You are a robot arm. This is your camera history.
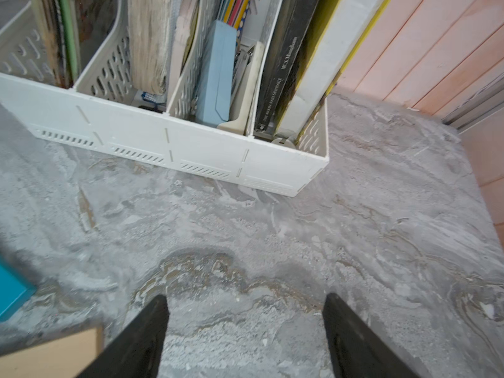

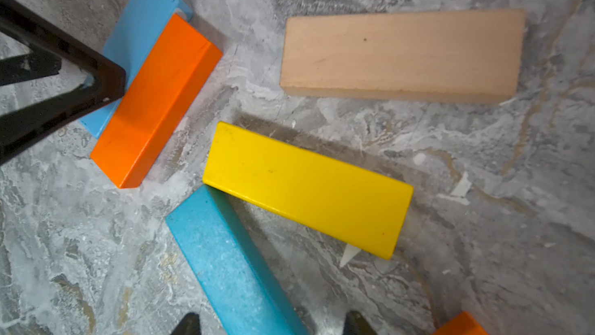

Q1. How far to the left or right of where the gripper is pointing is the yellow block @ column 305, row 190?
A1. Right 0.5 in

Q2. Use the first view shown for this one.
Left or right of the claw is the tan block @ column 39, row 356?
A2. Left

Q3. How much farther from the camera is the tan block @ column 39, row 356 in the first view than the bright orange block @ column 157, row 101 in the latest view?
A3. 1.1 in

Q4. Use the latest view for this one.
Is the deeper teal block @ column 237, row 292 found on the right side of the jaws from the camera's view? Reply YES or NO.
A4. NO

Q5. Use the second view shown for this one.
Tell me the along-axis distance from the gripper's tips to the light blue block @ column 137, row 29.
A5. ~4.0 in

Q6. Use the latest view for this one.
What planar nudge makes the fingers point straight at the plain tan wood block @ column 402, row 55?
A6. Right 2.0 in and up 3.1 in

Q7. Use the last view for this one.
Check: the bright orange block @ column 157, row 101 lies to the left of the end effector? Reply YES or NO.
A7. YES

